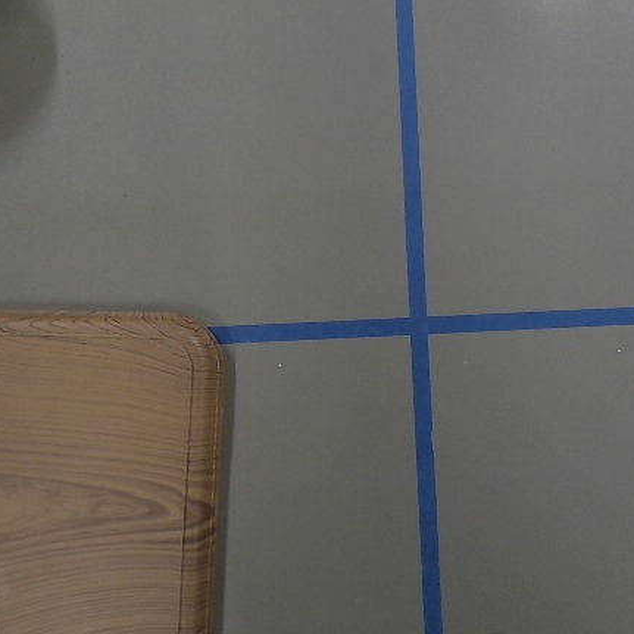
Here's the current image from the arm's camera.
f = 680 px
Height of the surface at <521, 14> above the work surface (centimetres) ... 0.0
